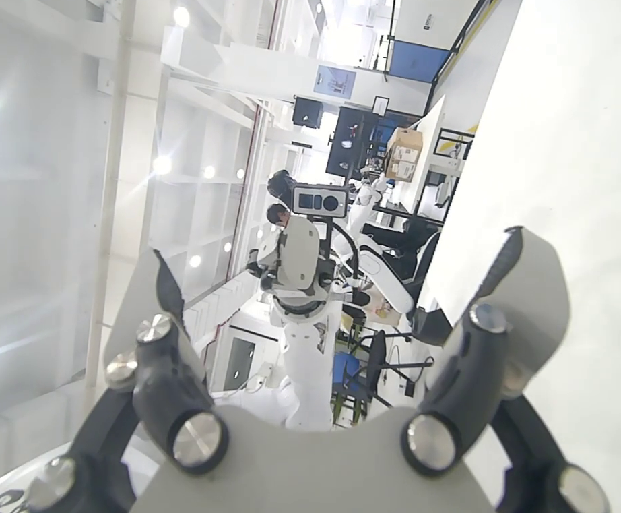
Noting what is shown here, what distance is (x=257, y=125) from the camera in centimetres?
567.5

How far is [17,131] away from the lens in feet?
8.200

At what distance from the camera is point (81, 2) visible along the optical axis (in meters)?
2.818

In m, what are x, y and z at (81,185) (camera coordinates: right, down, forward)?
(-2.360, -0.767, 3.202)

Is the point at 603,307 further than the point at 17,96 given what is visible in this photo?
No

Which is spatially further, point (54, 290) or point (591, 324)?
point (54, 290)

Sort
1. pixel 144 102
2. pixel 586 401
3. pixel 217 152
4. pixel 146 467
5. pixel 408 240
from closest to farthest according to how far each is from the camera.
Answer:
pixel 586 401
pixel 146 467
pixel 408 240
pixel 144 102
pixel 217 152

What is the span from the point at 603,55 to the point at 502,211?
0.185 meters

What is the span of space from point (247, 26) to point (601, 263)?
605.0 cm

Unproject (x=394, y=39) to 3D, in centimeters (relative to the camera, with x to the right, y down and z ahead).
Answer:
(124.4, -315.1, 406.8)

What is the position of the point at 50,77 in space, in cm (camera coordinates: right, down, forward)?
(-226.6, -159.0, 263.1)

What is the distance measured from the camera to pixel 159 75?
10.919 feet

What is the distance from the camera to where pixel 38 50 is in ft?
8.160

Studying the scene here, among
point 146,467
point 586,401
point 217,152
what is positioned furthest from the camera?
point 217,152

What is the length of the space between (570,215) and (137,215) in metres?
3.961

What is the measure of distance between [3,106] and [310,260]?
337.8cm

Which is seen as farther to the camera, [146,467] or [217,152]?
[217,152]

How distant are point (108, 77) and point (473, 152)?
3.946 m

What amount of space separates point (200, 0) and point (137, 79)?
5.418 feet

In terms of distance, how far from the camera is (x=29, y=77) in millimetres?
2479

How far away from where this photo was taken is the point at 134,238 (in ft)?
11.729

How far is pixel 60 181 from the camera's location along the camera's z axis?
297.5 cm

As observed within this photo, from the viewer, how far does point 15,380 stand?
10.358ft
